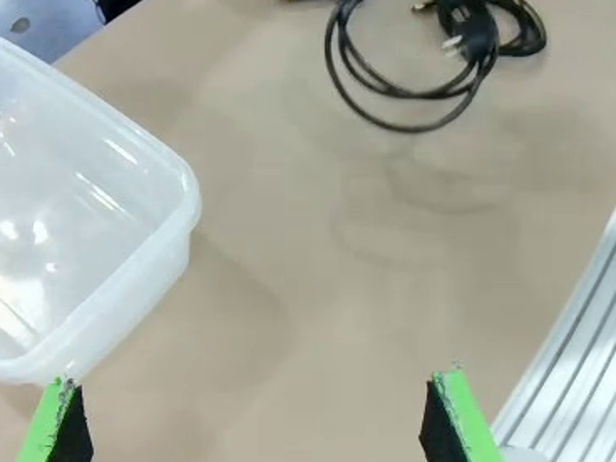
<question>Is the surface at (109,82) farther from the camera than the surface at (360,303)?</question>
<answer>Yep</answer>
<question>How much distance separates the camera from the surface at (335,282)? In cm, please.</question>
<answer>About 52.3 cm</answer>
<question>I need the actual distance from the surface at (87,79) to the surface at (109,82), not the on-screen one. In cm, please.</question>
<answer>About 2.8 cm</answer>
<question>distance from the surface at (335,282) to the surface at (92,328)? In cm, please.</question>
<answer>About 21.5 cm</answer>
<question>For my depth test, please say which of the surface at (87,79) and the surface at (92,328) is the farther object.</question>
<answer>The surface at (87,79)</answer>
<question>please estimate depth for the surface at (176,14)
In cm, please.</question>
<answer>About 69.7 cm</answer>
